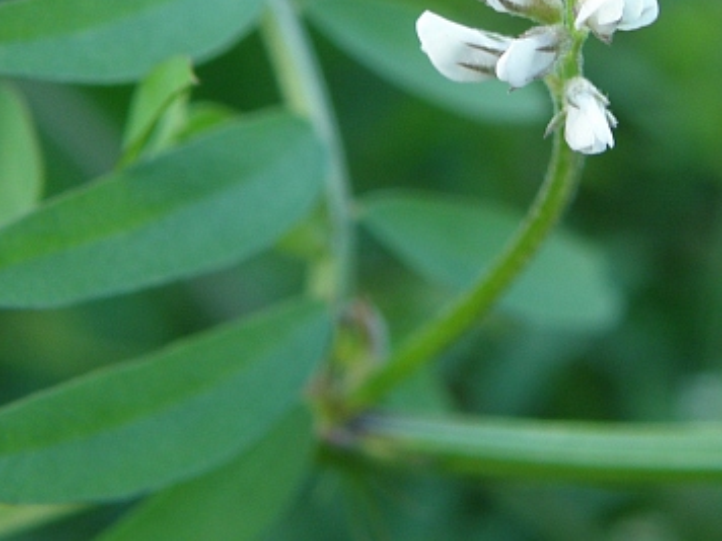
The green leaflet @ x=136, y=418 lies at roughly 0.08 meters from the camera.
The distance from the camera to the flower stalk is 0.08 meters.
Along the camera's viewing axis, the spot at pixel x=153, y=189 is 0.08 meters out.
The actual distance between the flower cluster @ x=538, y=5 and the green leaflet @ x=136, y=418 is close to 0.02 meters.
